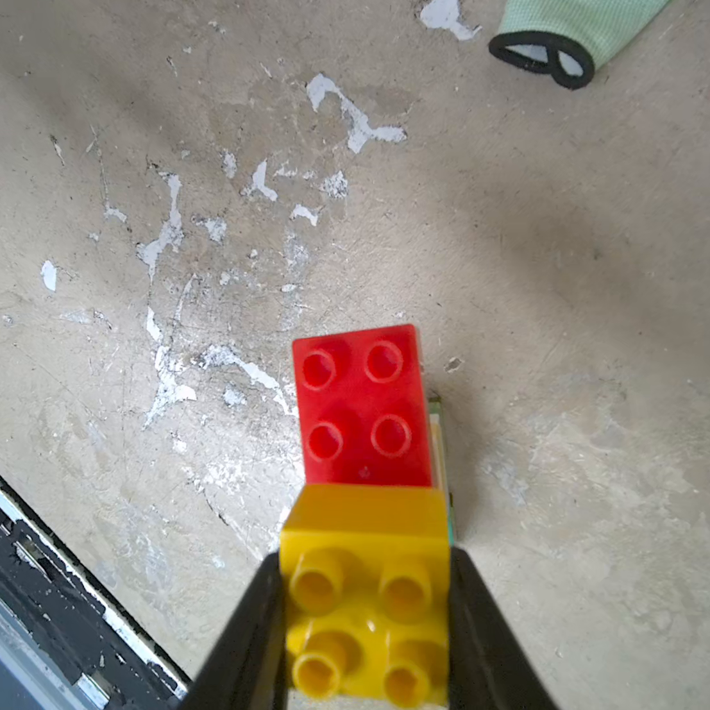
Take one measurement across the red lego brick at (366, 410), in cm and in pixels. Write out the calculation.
True size ≈ 3.0 cm
Edge pixels: (300, 417), (425, 404)
Size in pixels = √((425 − 300)² + (417 − 404)²) = 126 px
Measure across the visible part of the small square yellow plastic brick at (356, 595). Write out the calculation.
True size ≈ 2.9 cm
Edge pixels: (286, 595), (447, 596)
Size in pixels = √((447 − 286)² + (596 − 595)²) = 161 px
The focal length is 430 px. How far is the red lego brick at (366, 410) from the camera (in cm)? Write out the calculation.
Depth = focal length × true size / size in pixels = 430 × 3.0 / 126 = 10.2 cm
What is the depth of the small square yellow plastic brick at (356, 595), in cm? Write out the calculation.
Depth = focal length × true size / size in pixels = 430 × 2.9 / 161 = 7.7 cm
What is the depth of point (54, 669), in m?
0.291
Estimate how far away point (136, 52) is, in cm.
25.4
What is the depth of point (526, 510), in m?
0.230
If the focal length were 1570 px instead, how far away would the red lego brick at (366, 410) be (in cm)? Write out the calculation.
Depth = focal length × true size / size in pixels = 1570 × 3.0 / 126 = 37.4 cm
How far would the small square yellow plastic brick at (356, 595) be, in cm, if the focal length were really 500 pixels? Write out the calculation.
Depth = focal length × true size / size in pixels = 500 × 2.9 / 161 = 9.0 cm
